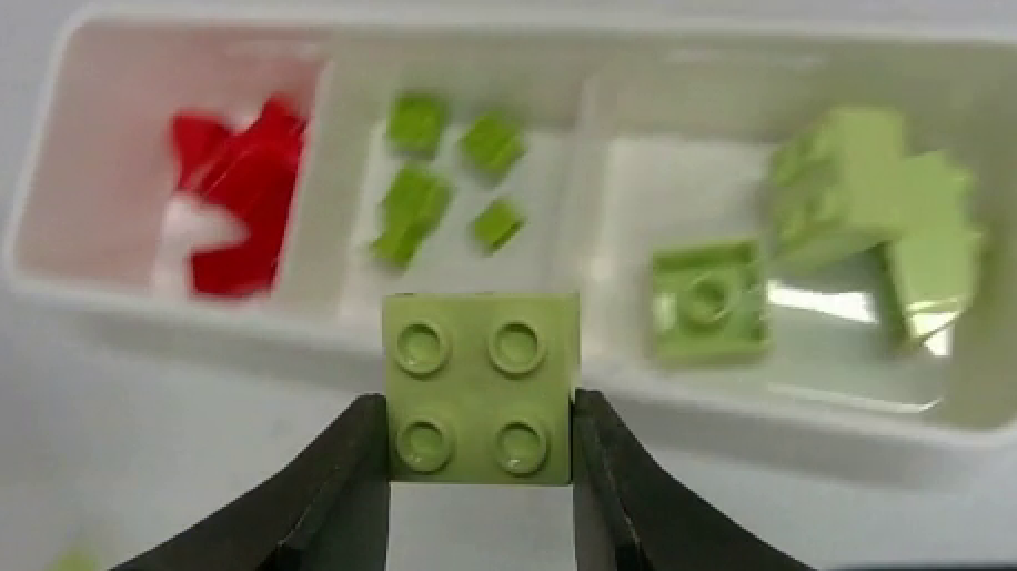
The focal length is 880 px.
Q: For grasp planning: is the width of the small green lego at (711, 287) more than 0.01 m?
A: Yes.
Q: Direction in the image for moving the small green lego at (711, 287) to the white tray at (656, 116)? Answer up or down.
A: Up.
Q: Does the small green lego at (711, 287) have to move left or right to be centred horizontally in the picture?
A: Left.
